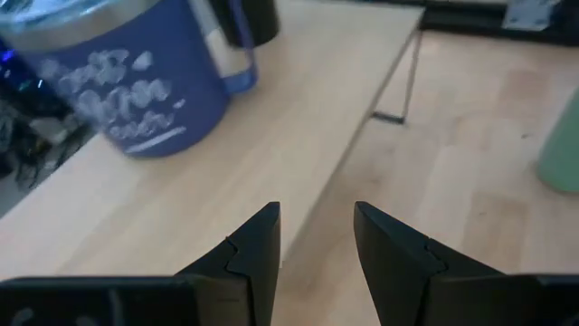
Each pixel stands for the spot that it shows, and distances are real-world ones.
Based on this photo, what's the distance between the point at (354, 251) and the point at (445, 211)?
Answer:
Approx. 10.5 centimeters.
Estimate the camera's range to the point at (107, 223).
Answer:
Approx. 18.6 centimeters.
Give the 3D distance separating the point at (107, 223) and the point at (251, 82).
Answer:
Approx. 14.0 centimeters.
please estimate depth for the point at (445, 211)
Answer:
Approx. 30.3 centimeters.
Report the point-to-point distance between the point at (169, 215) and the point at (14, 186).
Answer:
Approx. 208.0 centimeters.
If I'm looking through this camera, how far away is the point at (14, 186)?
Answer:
Approx. 163.2 centimeters.
